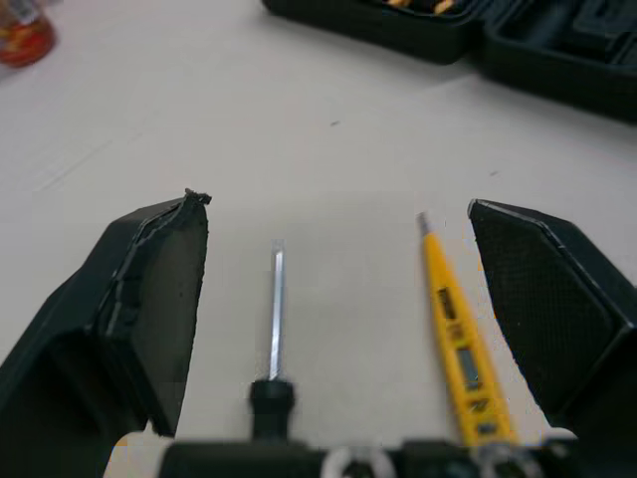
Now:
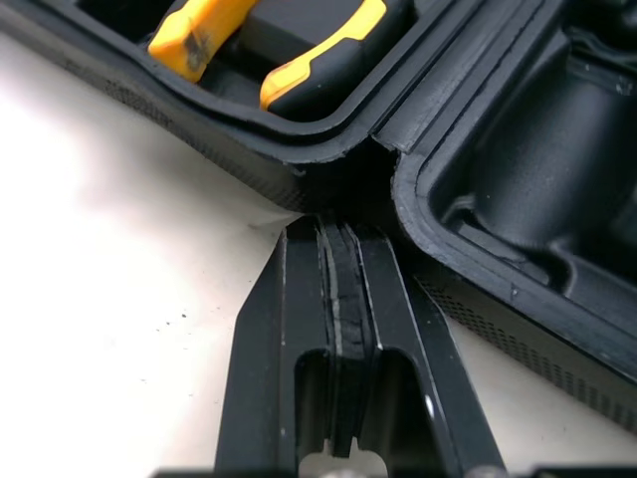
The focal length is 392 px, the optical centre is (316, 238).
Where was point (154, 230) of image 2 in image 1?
[442, 119]
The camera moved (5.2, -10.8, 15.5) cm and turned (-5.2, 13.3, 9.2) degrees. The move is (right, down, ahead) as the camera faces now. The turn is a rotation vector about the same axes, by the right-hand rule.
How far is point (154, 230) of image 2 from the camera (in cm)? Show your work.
Same point in image 1: (442, 119)
Lens distortion: small
Without the rotation = (442, 119) rotated by (5.2, -13.3, -9.2) degrees = (327, 73)
Parallax in x = 327 - 154 = 173 px
Pixels from centre = 327 - 316 = 11 px
Depth = (focal length * move right - pixels from centre * move ahead) / parallax = (392 * 5.2 - 11 * 15.5) / 173 = (2038.4 - 170.5) / 173 = 1867.9 / 173 = 10.8 cm
